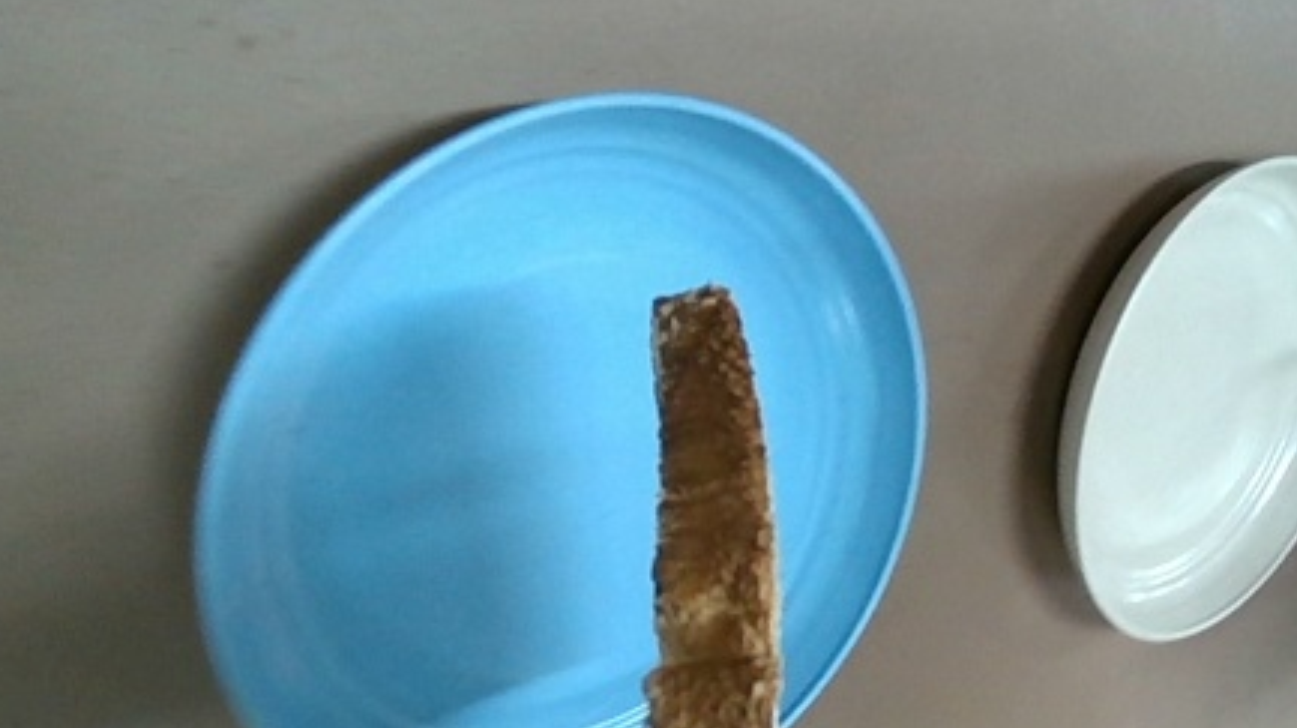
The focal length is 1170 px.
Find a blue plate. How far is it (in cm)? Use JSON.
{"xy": [423, 516], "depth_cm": 28.1}
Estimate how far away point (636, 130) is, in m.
0.276
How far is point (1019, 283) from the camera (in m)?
0.400
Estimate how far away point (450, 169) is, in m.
0.254
